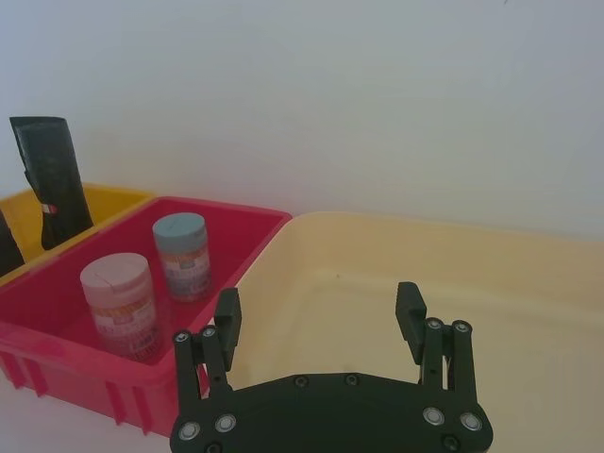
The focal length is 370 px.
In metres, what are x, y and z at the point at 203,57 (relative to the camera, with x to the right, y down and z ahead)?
(-0.112, -0.189, 0.411)

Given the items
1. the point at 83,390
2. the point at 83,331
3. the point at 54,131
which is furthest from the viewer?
the point at 54,131

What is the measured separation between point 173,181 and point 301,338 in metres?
0.289

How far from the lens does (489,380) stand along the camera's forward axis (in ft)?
0.949

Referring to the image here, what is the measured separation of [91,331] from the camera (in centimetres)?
33.8

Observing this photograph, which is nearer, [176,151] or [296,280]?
[296,280]

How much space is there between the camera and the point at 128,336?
11.50 inches

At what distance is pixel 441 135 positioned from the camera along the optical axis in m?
0.362

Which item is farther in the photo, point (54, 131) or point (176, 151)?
point (176, 151)

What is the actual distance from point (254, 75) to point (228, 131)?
0.247ft

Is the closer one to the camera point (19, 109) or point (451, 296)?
point (451, 296)

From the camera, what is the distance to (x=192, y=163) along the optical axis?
1.571ft

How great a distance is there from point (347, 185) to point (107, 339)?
0.281 metres

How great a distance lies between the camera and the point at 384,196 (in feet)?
1.363

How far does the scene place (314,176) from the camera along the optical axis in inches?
17.04

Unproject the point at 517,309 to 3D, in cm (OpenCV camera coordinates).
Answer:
(21.0, 8.1, 36.1)

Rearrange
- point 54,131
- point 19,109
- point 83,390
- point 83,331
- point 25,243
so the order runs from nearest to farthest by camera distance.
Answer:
1. point 83,390
2. point 83,331
3. point 54,131
4. point 25,243
5. point 19,109

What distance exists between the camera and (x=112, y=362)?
8.75 inches

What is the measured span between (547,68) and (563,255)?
0.552 feet

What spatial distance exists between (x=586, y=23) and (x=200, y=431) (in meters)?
0.377

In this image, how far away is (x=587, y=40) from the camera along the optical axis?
11.47 inches

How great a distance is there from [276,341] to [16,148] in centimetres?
52.8

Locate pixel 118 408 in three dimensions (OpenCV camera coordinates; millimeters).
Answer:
(-123, 121, 244)
